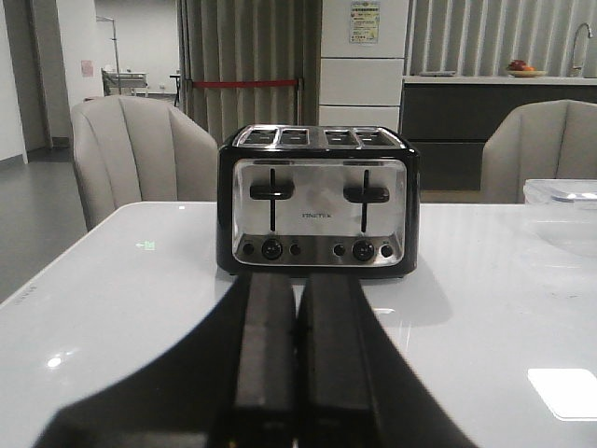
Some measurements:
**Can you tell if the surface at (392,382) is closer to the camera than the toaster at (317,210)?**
yes

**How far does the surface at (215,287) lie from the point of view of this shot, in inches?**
22.8 inches

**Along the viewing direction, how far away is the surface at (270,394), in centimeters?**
7.5 centimeters

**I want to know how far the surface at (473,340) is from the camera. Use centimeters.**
47.5 centimeters

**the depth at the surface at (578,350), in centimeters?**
46.2 centimeters

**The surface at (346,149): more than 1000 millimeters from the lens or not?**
no

